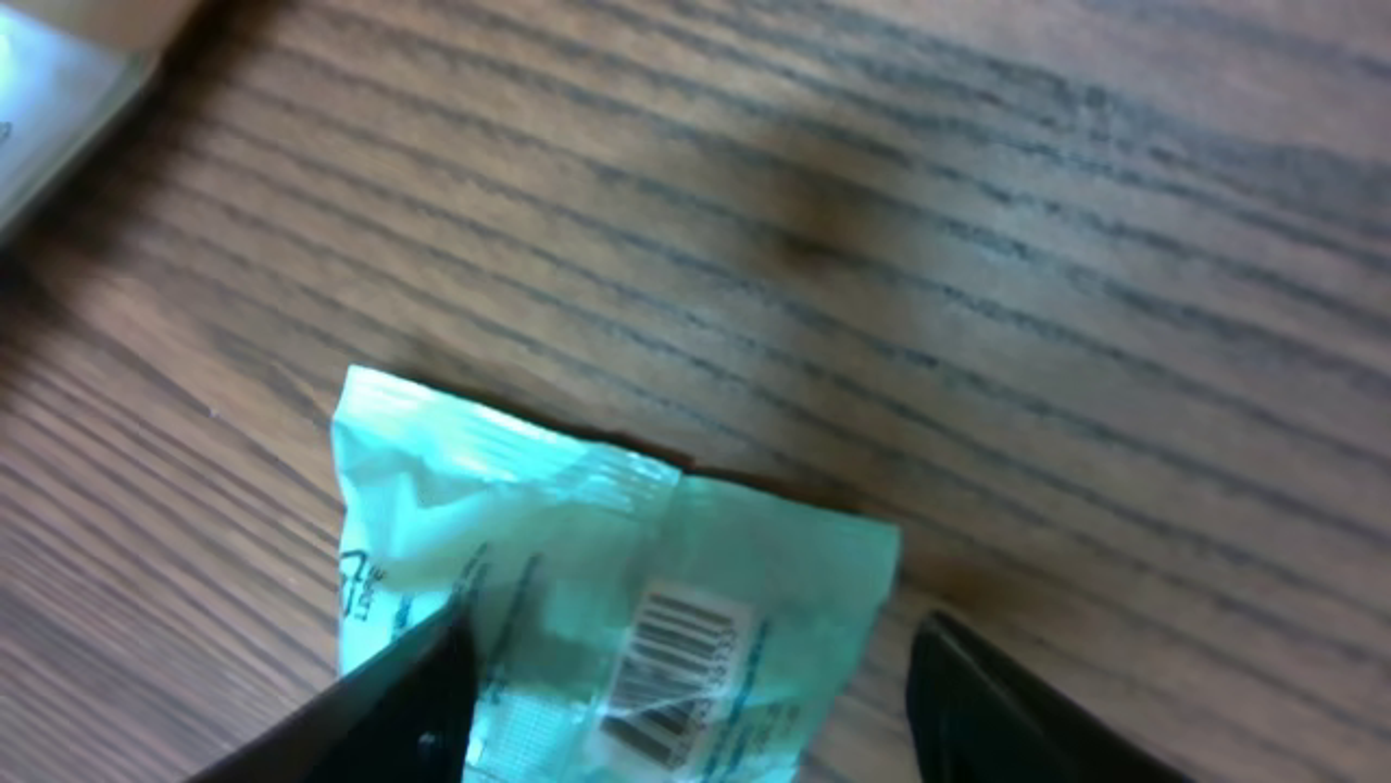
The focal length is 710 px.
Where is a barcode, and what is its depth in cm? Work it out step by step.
Location: (674, 677)
Endpoints: (620, 661), (716, 695)
Apparent size = √((716 − 620)² + (695 − 661)²) = 102 px
True size ≈ 1.4 cm
Distance = focal length × true size ÷ apparent size = 710 × 1.4 ÷ 102 = 9.7 cm
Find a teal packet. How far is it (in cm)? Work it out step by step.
Location: (674, 597)
Endpoints: (342, 549), (831, 697)
Apparent size = √((831 − 342)² + (697 − 549)²) = 511 px
True size ≈ 7.6 cm
Distance = focal length × true size ÷ apparent size = 710 × 7.6 ÷ 511 = 10.6 cm
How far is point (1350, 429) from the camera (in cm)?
9.5
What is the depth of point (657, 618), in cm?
9.7
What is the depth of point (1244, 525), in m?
0.099
